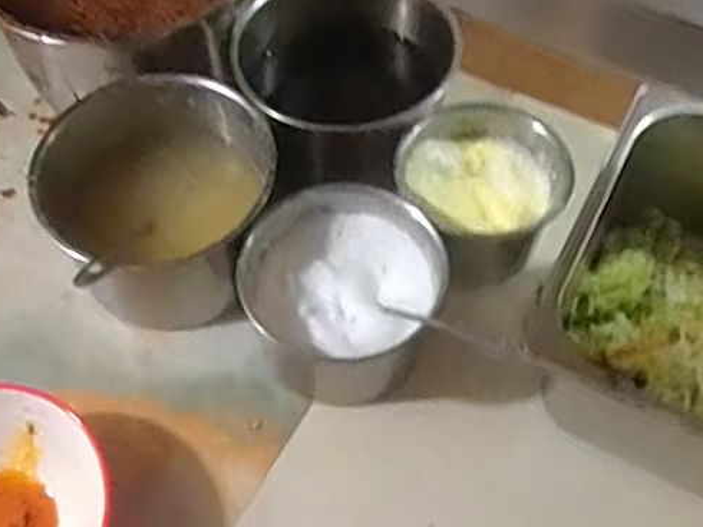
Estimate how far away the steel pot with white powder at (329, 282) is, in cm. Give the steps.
Edge pixels: (341, 183), (341, 406)
Real size ≈ 18.2 cm
Size in pixels = 406 − 183 = 223 px
Focal length ≈ 840 px
Depth = focal length × real size ÷ size in pixels = 840 × 18.2 ÷ 223 = 68.6 cm
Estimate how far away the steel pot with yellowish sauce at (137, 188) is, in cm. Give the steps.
Edge pixels: (152, 75), (152, 330)
Real size ≈ 22.4 cm
Size in pixels = 330 − 75 = 255 px
Depth = focal length × real size ÷ size in pixels = 840 × 22.4 ÷ 255 = 73.8 cm
